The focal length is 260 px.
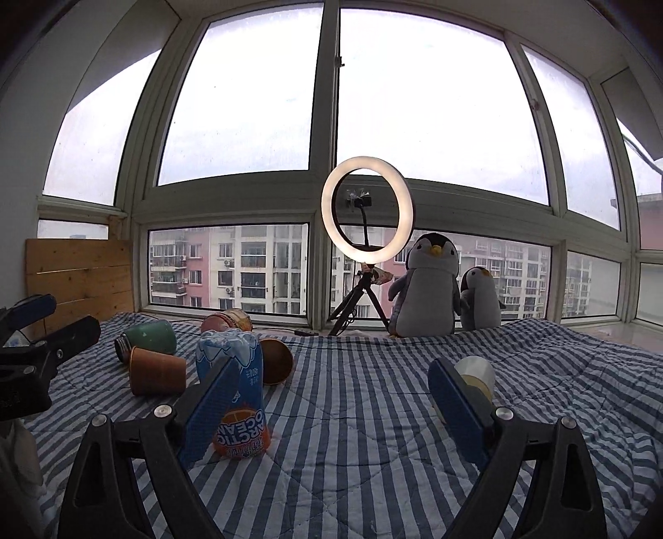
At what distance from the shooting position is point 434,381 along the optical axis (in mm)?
101

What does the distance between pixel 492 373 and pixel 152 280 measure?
1.08 m

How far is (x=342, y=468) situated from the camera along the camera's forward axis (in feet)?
0.68

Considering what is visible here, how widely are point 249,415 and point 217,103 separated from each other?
3.289ft

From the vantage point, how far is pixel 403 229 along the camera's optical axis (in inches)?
20.61

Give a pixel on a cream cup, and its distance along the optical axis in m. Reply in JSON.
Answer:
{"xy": [477, 375], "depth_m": 0.257}

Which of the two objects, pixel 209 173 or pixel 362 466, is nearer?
pixel 362 466

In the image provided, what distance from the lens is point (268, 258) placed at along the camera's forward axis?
31.03 inches

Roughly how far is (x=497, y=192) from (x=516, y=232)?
163mm

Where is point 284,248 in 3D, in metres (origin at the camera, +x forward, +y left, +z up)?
(0.781, 0.150, 0.123)

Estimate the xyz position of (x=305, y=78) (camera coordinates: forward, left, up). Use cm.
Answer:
(67.3, 9.5, 73.8)

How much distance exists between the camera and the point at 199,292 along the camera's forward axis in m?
0.82

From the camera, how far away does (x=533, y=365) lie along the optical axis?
38.5cm

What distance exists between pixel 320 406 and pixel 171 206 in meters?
0.80

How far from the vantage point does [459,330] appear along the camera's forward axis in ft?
2.21

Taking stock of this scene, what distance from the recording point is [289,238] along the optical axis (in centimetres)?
77.6

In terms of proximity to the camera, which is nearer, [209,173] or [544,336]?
[544,336]
